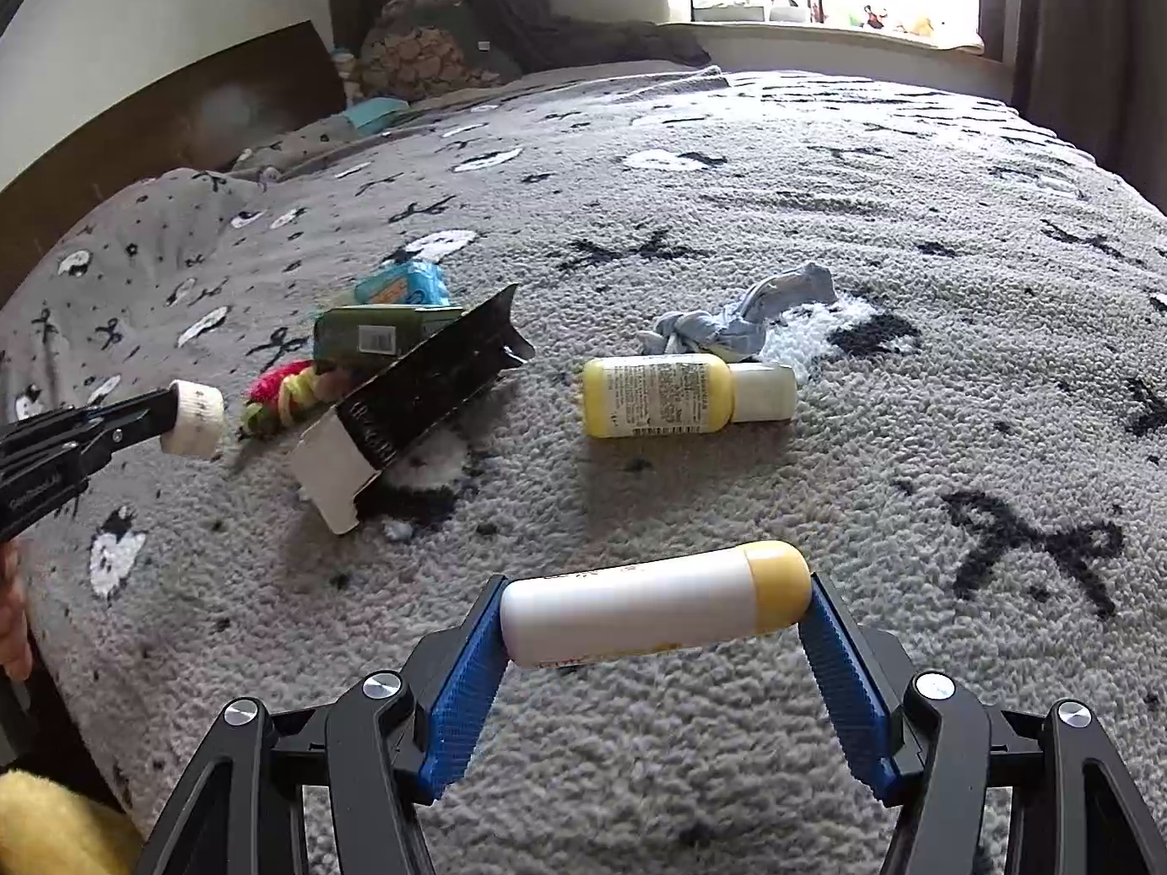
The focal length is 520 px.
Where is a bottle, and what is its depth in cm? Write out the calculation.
Position in the image: (671, 393)
Opposite edges: (583, 399), (795, 388)
Size in the image = sqrt((795 - 583)**2 + (399 - 388)**2) = 212 px
Real size ~ 8.2 cm
Depth = focal length * real size / size in the image = 520 * 8.2 / 212 = 20.1 cm
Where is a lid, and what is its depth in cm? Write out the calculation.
Position in the image: (764, 390)
Opposite edges: (762, 363), (764, 420)
Size in the image = sqrt((764 - 762)**2 + (420 - 363)**2) = 57 px
Real size ~ 2.2 cm
Depth = focal length * real size / size in the image = 520 * 2.2 / 57 = 20.1 cm
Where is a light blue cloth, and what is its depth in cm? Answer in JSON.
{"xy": [737, 332], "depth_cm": 21.3}
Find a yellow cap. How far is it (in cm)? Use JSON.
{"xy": [779, 572], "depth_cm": 10.4}
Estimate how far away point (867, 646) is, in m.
0.084
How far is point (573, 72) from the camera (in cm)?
115.9
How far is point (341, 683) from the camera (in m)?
0.142
